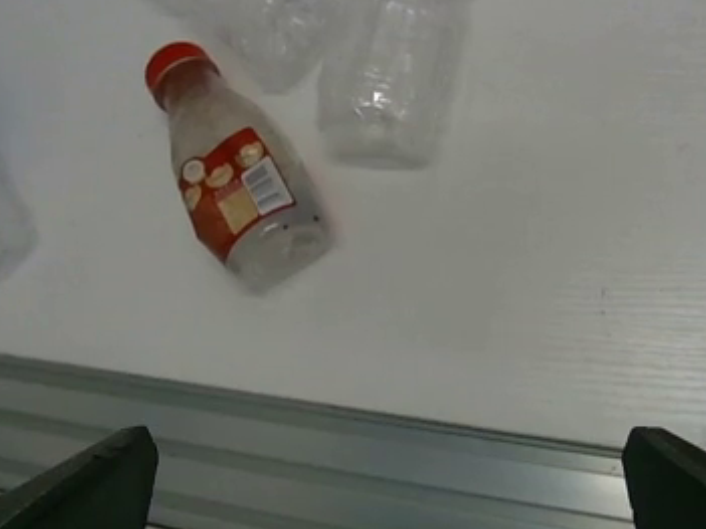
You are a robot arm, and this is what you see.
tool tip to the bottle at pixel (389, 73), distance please The gap is 324 millimeters.
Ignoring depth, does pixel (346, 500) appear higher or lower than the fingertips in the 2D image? In the 2D image, pixel (346, 500) appears lower than the fingertips.
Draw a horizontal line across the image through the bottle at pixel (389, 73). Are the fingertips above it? No.
